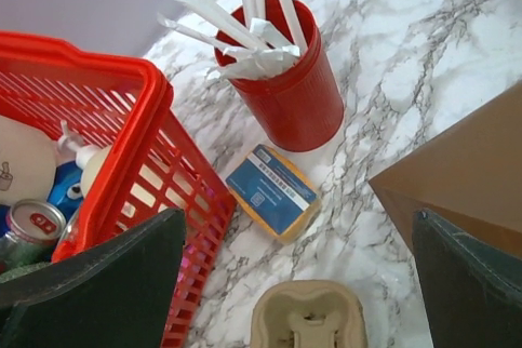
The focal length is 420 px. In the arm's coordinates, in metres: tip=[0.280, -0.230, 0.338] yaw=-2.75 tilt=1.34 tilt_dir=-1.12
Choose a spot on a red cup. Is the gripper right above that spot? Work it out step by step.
Red cup: at (296, 105)
Going straight down, the gripper lands at: (381, 320)
Offset right in the picture ≈ -0.063 m
Offset up in the picture ≈ 0.200 m
Picture right, in the arm's axes = (cos(yaw), sin(yaw)) = (cos(-2.75), sin(-2.75)) = (-0.924, -0.382)
Picture up, in the arm's axes = (-sin(yaw), cos(yaw)) = (0.382, -0.924)
Move = offset right · picture right + offset up · picture up = -0.063 · (-0.924, -0.382) + 0.200 · (0.382, -0.924) = (0.135, -0.161) m
New position = tip + move = (0.280, -0.230) + (0.135, -0.161) = (0.415, -0.391) m
Distance to move = √(0.135² + (-0.161)²) = 0.210 m
Lined up (within 0.02 m)? 0.210 ≥ 0.02, so no
